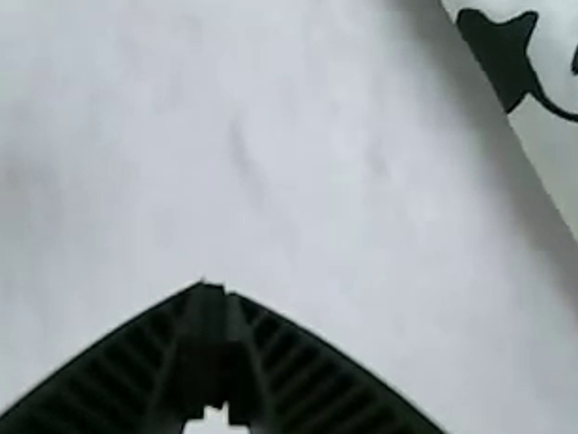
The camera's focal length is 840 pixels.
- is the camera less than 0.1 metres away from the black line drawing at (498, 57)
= no
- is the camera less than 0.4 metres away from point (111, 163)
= yes
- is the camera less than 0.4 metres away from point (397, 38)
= yes
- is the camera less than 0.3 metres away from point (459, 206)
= yes
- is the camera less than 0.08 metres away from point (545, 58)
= no
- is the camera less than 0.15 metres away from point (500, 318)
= no
